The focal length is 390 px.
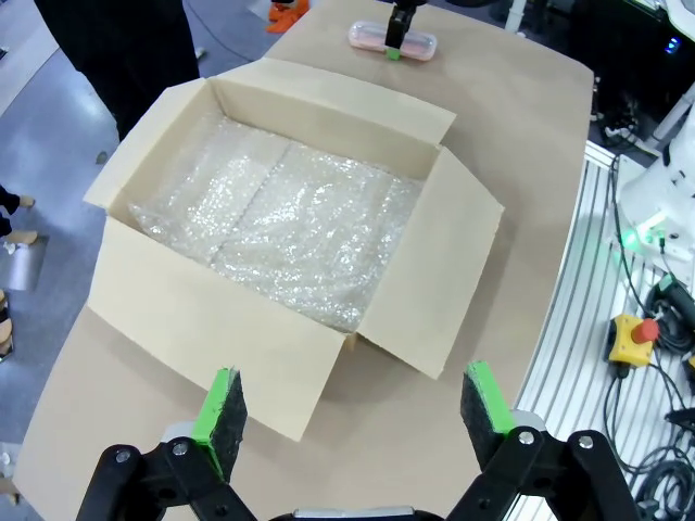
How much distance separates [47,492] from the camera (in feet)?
1.293

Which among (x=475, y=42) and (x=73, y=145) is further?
(x=73, y=145)

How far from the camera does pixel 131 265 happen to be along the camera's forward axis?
432mm

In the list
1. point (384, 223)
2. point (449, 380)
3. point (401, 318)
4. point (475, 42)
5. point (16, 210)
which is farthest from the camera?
point (16, 210)

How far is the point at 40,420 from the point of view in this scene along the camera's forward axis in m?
0.434

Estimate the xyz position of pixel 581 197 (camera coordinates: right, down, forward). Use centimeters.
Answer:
(49.2, -14.6, 71.7)

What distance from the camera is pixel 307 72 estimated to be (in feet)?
1.862

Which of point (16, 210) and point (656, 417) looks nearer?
point (656, 417)

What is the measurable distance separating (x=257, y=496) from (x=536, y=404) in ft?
1.495

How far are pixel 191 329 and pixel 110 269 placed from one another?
0.482 feet

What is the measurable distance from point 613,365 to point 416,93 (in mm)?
594

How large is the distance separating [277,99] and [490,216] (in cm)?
32.7

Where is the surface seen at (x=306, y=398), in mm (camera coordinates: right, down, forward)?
(-41, 135, 387)

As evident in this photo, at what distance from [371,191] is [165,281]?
0.292 meters

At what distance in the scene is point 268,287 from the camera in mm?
483

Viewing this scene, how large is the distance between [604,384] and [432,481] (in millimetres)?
391

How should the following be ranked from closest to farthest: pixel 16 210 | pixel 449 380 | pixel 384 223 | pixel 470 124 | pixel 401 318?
1. pixel 401 318
2. pixel 449 380
3. pixel 384 223
4. pixel 470 124
5. pixel 16 210

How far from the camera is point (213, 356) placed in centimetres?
40.9

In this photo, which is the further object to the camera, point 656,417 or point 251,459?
point 656,417

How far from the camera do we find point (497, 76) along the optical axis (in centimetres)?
63.1

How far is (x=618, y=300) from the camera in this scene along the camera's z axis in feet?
2.069

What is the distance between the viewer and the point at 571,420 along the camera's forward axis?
21.84 inches

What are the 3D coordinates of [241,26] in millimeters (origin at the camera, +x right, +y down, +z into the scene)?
(-648, -1477, 2055)
